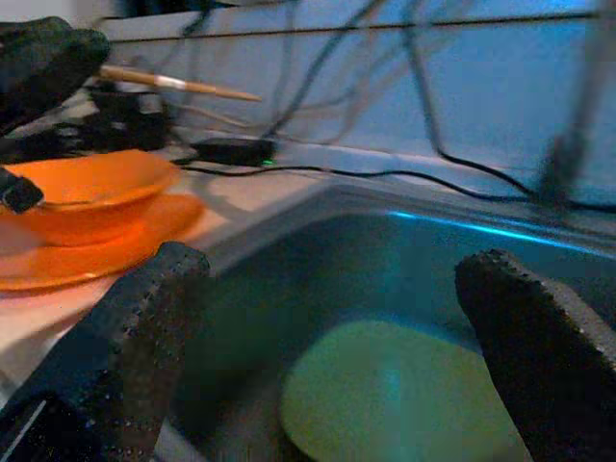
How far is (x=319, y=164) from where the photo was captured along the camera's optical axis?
0.600 metres

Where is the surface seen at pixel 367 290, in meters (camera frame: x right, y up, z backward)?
(0.073, -0.079, -0.484)

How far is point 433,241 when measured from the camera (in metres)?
0.441

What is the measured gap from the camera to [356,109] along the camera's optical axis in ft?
1.766

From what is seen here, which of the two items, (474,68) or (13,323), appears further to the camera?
(474,68)

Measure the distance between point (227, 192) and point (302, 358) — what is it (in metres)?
0.238

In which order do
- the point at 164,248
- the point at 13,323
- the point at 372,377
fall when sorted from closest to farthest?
1. the point at 164,248
2. the point at 13,323
3. the point at 372,377

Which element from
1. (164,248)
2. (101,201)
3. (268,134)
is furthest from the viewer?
(268,134)

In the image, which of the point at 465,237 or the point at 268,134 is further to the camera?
the point at 268,134

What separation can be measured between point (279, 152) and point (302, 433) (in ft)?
1.386

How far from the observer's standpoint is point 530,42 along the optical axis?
0.392 metres

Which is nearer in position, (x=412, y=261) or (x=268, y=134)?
(x=412, y=261)

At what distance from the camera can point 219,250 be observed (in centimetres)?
37.3

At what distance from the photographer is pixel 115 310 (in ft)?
0.217

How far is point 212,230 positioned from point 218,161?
25.8cm

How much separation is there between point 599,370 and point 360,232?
404mm

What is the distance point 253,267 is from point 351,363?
0.165 meters

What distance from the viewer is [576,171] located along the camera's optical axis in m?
0.379

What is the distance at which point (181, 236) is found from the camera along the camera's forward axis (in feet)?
1.243

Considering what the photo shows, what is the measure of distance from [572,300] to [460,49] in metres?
0.434

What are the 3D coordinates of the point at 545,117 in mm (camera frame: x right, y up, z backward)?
(254, 117, -412)

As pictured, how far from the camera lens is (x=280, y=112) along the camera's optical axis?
607 mm

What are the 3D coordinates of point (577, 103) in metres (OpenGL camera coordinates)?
(0.263, 0.121, -0.375)
